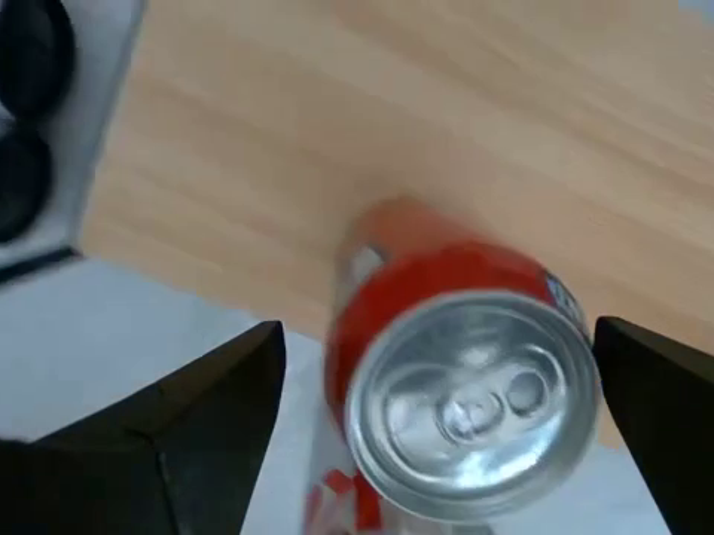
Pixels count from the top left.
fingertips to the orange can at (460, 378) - 0.9 centimetres
